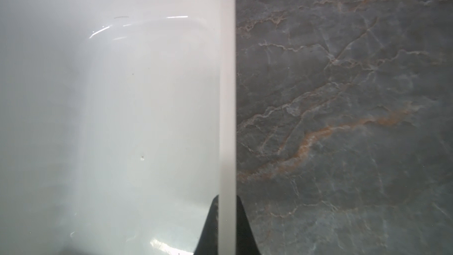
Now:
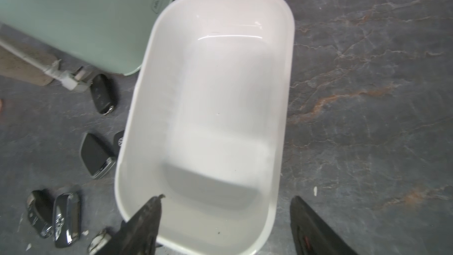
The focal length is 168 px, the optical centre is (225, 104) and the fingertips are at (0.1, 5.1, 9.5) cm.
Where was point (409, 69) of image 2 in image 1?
[434, 80]
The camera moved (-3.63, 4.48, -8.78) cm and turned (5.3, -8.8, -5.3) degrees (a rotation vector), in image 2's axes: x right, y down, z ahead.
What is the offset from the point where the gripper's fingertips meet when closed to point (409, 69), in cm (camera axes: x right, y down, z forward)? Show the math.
Same point in image 1: (434, 80)
Lens distortion: small
Without the rotation = (434, 80) rotated by (-5.3, 8.8, 5.3) degrees = (516, 117)
Parallax in x = 516 - 409 = 107 px
Pixels from centre = 516 - 225 = 291 px
Depth = (focal length * move right - pixels from centre * move ahead) / parallax = (168 * (-3.63) - 291 * (-8.78)) / 107 = (-609.84 - (-2554.98)) / 107 = 1945.14 / 107 = 18.2 cm
Right of the camera ≈ 20.1 cm
Down from the camera ≈ -3.6 cm
Offset = (right, down, depth) - fingertips = (20.1, -3.6, 18.2) - (0.1, 5.1, 9.5) = (20.0, -8.7, 8.7) cm
Is that point where the fingertips would close? no
